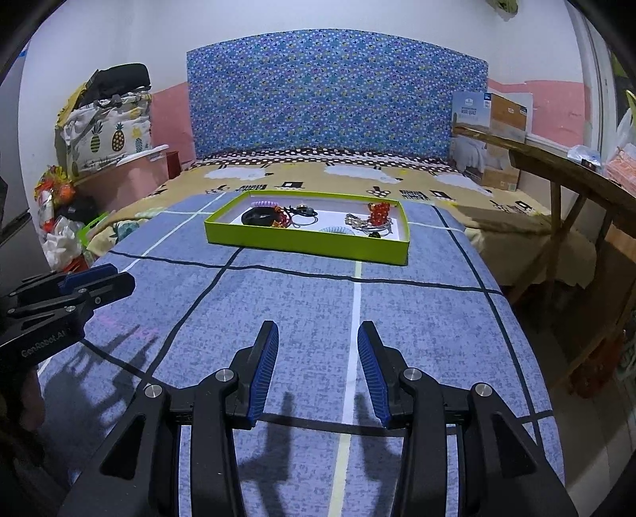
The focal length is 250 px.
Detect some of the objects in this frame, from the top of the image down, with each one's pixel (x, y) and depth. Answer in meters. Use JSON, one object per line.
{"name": "cardboard box", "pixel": [489, 165], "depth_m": 0.941}
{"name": "pink plastic storage bin", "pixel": [113, 187], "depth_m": 0.819}
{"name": "green shallow box", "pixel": [221, 228], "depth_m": 0.311}
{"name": "bed", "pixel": [507, 229], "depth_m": 0.547}
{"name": "bed", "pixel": [318, 446], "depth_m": 0.119}

